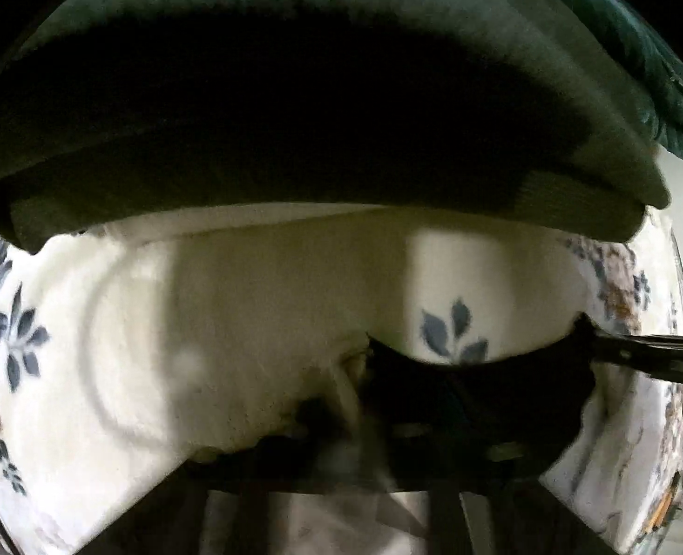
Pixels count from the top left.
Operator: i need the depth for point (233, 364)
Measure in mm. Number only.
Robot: 112
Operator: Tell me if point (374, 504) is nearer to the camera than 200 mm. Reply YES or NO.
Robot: YES
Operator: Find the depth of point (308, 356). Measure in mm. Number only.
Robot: 120
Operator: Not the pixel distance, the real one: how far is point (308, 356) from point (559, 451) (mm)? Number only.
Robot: 188
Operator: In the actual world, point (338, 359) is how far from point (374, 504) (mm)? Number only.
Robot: 75
